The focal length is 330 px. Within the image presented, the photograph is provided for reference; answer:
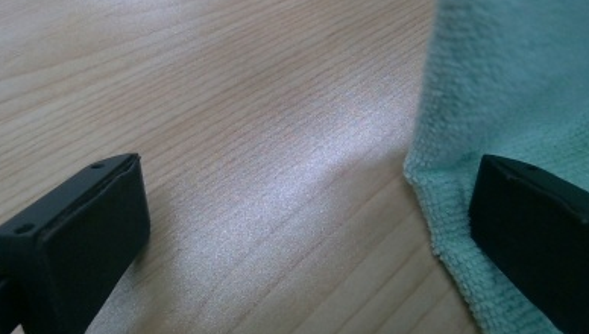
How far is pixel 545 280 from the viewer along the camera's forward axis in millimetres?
66

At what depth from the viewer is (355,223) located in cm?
9.8

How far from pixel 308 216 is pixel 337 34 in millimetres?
74

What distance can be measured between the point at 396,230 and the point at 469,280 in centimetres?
2.3

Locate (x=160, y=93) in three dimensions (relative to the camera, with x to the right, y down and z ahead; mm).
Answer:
(-47, -26, 114)

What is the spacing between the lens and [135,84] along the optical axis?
11.5 cm

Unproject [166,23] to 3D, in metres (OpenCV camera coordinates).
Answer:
(-0.050, -0.056, 0.127)

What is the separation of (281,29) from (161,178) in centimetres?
7.2

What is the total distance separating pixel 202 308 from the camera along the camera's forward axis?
8.7 centimetres

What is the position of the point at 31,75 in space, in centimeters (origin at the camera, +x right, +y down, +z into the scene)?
(-9.3, -3.3, 11.4)

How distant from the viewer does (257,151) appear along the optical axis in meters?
0.106

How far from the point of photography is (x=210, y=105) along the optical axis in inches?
4.43

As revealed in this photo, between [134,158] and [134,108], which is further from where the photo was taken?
[134,108]

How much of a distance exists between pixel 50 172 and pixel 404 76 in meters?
0.123

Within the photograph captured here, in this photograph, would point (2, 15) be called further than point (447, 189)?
Yes

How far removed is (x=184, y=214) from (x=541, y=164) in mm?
104

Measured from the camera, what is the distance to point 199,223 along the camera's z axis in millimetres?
96

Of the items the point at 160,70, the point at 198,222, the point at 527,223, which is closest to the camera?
the point at 527,223

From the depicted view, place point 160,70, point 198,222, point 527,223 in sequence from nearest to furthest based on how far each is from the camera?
1. point 527,223
2. point 198,222
3. point 160,70

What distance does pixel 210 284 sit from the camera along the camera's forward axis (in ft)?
0.294

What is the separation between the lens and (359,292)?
0.091 metres

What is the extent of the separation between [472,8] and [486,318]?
72mm

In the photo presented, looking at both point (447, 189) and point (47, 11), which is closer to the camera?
point (447, 189)
